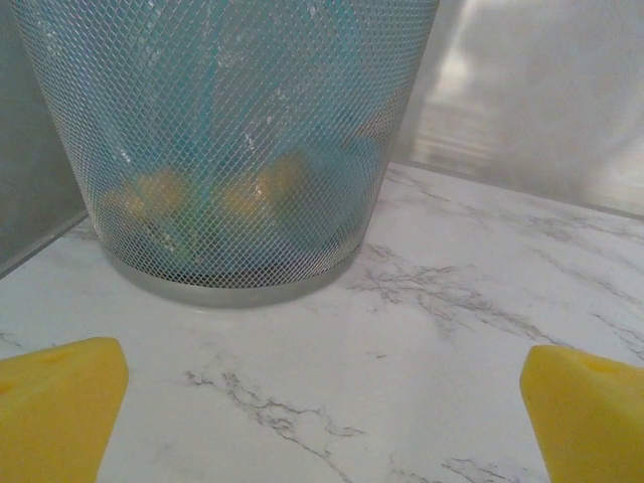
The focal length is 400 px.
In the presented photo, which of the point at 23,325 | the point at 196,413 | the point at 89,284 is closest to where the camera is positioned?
the point at 196,413

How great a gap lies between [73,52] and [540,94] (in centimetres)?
41.8

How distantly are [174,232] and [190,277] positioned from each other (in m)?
0.036

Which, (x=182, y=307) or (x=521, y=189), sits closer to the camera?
(x=182, y=307)

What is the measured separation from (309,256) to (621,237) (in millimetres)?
341

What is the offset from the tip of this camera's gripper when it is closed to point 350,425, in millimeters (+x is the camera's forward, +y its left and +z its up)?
(107, -15, -66)

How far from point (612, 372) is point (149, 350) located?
0.705ft

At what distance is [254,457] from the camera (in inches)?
7.25

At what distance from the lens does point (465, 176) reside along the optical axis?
470mm

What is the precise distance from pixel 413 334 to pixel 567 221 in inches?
10.12

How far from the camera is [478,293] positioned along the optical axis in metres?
0.297

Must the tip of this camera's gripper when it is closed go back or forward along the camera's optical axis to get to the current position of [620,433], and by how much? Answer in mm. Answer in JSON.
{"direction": "back", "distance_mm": 29}

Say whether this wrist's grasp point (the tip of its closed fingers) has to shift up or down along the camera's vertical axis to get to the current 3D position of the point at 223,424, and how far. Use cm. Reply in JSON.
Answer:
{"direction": "down", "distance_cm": 6.2}

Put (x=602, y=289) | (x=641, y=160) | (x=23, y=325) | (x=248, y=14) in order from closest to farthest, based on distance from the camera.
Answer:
(x=248, y=14) → (x=23, y=325) → (x=602, y=289) → (x=641, y=160)

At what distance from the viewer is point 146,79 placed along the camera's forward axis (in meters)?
0.159

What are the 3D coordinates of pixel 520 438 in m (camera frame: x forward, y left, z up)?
(0.209, -0.107, -0.106)

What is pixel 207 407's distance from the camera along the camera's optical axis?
20.0cm

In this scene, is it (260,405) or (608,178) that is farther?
(608,178)

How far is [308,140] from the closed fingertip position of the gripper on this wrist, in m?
0.123

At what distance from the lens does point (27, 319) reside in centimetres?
22.7

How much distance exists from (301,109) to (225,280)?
0.115 m

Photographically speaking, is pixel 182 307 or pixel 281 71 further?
pixel 182 307

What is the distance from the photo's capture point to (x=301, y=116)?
7.10 inches

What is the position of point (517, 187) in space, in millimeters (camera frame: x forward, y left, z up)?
(468, -236, 62)

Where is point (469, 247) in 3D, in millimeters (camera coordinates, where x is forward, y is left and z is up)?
(344, -130, -6)

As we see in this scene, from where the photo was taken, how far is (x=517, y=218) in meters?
0.396

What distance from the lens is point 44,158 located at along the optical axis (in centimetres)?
30.8
